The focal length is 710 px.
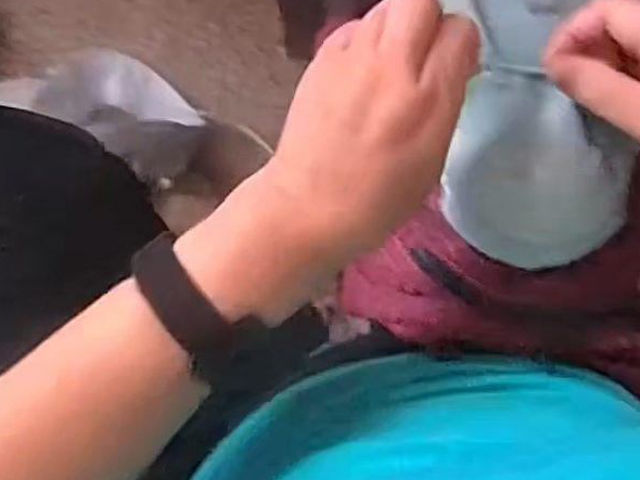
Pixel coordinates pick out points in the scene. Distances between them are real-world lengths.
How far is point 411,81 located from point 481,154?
9.2 centimetres

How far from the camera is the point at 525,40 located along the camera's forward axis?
356mm

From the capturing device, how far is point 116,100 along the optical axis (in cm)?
81.2

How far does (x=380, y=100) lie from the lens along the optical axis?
0.308m

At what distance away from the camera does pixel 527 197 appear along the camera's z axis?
14.65 inches

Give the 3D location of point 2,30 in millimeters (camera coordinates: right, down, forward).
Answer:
(-367, -248, 843)

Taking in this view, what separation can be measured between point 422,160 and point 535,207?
0.290 feet

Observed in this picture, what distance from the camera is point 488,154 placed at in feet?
1.239

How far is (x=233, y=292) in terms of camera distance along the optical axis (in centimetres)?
31.5

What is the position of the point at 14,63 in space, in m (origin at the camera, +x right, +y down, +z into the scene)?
(-0.353, -0.210, 0.848)

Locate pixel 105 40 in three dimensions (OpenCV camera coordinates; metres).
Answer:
(-0.252, -0.240, 0.849)

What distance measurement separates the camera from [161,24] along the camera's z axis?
848mm

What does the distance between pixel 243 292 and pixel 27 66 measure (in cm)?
65.4

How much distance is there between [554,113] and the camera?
359 mm

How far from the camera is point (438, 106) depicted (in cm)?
31.2
